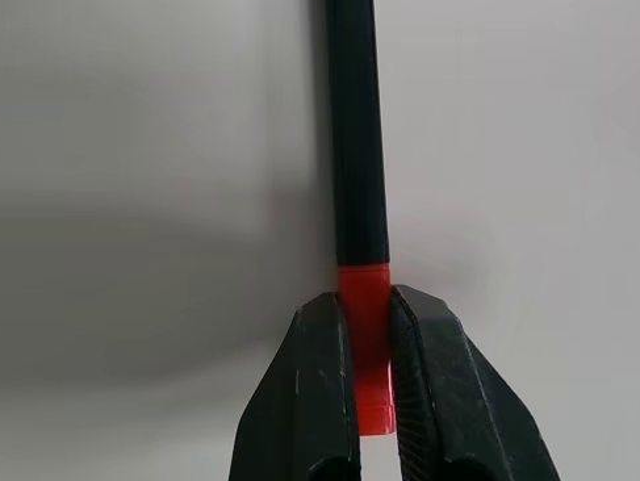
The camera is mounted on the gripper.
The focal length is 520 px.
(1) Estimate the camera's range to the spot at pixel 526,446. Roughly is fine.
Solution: approximately 62 mm
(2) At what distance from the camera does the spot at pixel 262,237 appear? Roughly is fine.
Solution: approximately 108 mm
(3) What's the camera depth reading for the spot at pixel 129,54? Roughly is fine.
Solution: approximately 101 mm
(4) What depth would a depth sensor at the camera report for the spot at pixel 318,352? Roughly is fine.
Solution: approximately 73 mm
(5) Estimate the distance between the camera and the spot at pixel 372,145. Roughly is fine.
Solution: approximately 96 mm
